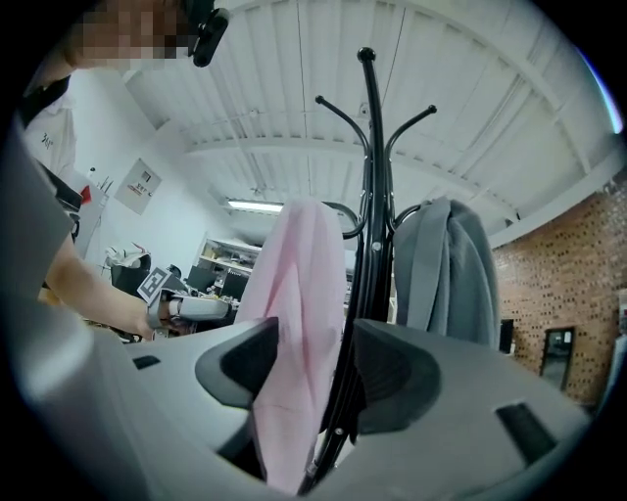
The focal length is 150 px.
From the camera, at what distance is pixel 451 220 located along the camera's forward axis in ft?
0.40

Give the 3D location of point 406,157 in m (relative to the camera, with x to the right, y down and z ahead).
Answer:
(1.035, -1.053, 1.379)

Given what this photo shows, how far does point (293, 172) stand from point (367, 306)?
228.3 centimetres

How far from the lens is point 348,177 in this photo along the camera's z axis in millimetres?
1937

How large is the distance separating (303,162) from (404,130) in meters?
1.87

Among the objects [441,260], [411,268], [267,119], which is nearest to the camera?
[441,260]

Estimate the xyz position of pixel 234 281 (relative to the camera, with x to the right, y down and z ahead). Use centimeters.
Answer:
(-123.9, 50.1, 205.6)

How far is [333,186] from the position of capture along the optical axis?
7.114 ft

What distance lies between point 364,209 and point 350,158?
5.235ft

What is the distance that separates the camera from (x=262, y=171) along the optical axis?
213.1cm

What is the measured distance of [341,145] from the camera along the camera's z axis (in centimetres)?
143.7

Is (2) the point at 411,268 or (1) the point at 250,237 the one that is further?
(1) the point at 250,237

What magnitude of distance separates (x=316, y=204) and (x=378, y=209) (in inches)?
3.66

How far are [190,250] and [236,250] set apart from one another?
3.237 ft

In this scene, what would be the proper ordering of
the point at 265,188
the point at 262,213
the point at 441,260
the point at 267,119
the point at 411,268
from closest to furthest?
the point at 441,260, the point at 411,268, the point at 267,119, the point at 265,188, the point at 262,213

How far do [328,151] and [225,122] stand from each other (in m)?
1.36

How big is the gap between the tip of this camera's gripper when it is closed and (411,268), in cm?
10.4

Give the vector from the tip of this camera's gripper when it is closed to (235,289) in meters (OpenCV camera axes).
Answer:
(-1.198, 0.558, 1.906)

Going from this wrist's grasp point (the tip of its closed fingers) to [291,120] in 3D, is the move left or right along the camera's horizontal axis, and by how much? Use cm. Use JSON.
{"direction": "left", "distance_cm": 25.7}

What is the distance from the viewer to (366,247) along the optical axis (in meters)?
0.19

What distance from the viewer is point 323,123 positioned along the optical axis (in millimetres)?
1275

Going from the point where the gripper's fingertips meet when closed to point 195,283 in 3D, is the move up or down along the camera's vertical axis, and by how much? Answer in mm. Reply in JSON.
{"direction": "down", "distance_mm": 545}

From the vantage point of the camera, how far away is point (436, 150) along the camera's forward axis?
3.803 feet

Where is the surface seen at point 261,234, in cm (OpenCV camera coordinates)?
(-137.5, -35.6, 355.9)

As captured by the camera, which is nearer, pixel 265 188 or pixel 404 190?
pixel 404 190

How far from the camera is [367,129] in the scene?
122.7 cm

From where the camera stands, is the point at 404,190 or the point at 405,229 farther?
the point at 404,190
